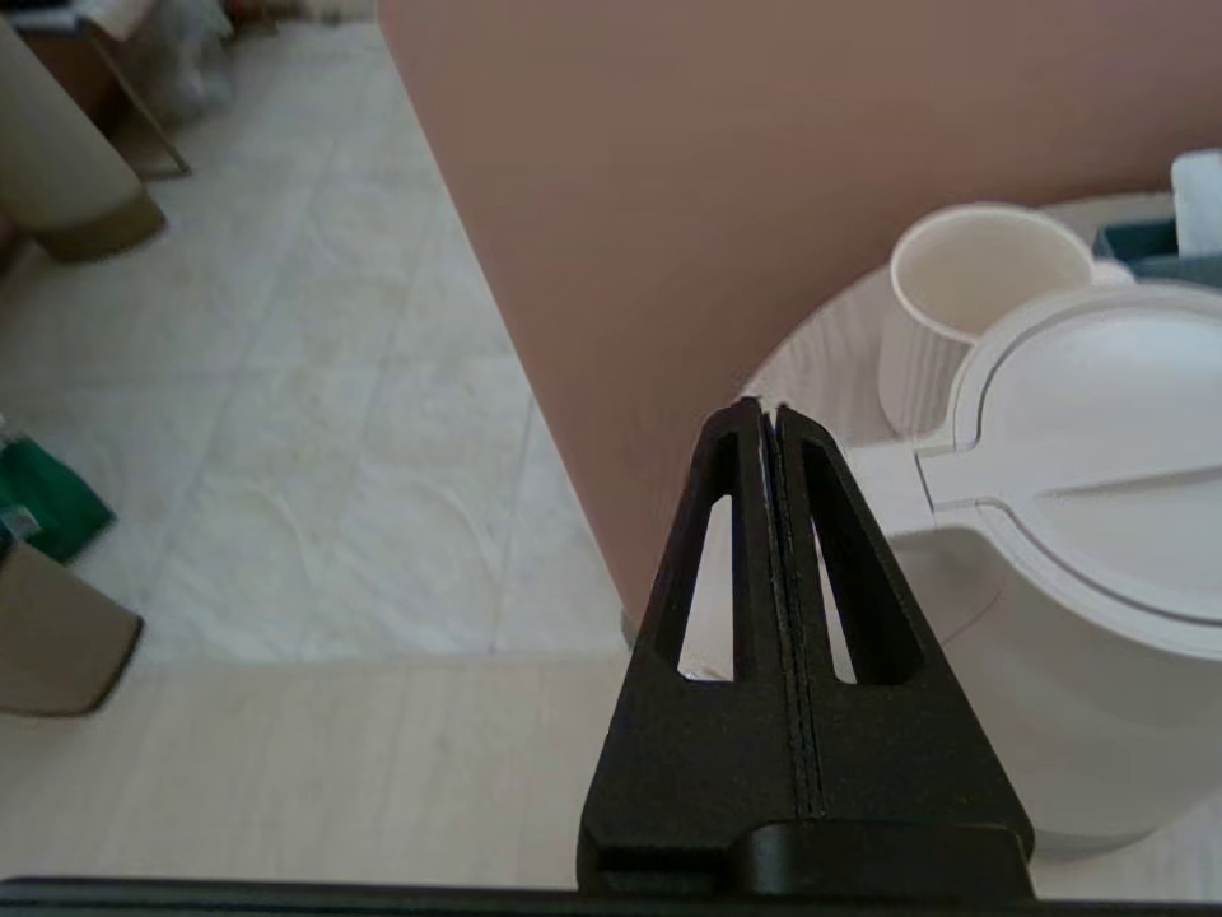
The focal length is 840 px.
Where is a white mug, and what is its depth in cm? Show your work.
Position in the image: (987, 256)
Opposite edges: (879, 359), (1061, 224)
Apparent size = sqrt((1061 - 879)^2 + (359 - 224)^2) = 227 px
Physical size ≈ 10.5 cm
Distance = focal length * physical size / apparent size = 840 * 10.5 / 227 = 38.9 cm
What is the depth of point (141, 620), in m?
1.302
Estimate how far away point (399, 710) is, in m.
1.169
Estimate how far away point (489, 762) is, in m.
1.117
